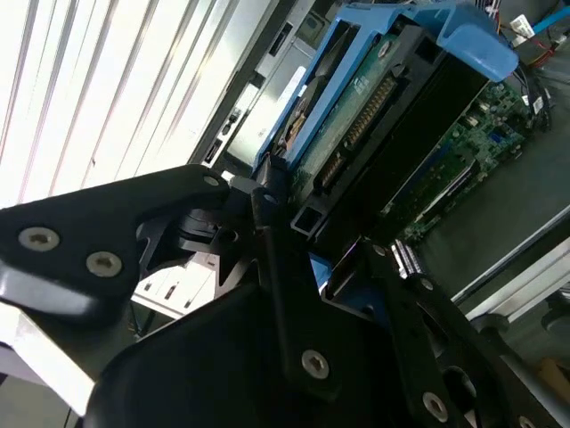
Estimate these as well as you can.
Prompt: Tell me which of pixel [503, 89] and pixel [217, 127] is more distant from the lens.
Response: pixel [503, 89]

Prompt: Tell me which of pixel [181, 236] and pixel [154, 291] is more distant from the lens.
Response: pixel [154, 291]

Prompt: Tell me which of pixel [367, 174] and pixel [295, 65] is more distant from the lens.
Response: pixel [295, 65]

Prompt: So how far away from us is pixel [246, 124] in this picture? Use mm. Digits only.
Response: 320

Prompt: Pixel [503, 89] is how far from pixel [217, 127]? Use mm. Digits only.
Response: 362

